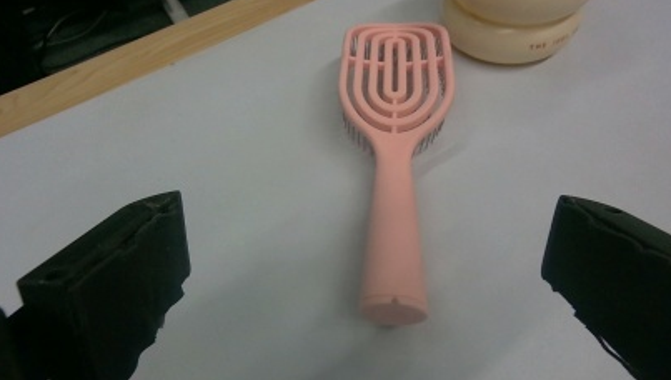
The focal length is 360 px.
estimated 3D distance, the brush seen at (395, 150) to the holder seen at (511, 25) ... 5.2 in.
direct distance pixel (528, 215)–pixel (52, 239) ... 11.4 in.
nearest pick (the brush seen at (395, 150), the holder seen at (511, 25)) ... The brush.
